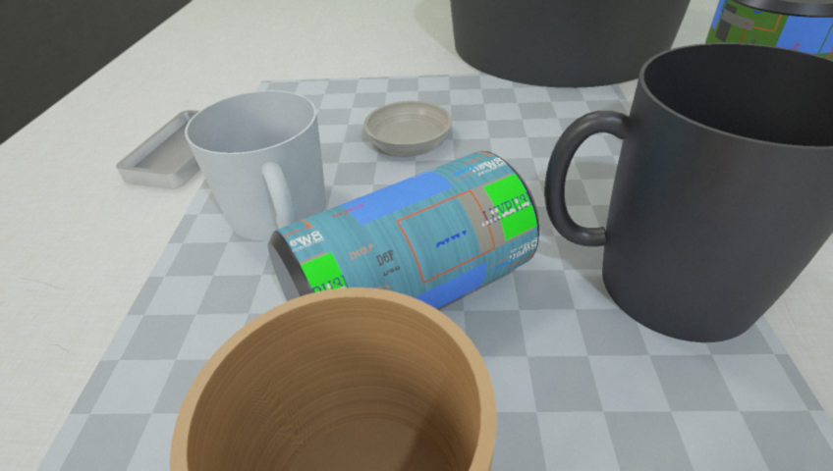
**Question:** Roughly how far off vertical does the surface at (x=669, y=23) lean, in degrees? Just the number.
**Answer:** 6

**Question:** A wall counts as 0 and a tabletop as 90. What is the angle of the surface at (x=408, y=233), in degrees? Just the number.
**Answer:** 58

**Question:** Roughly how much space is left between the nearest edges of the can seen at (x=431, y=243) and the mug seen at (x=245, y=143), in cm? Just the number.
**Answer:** 1.7

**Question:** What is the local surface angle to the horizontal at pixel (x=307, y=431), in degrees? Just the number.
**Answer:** 79

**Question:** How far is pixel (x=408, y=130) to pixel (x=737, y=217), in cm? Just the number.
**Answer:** 26.2

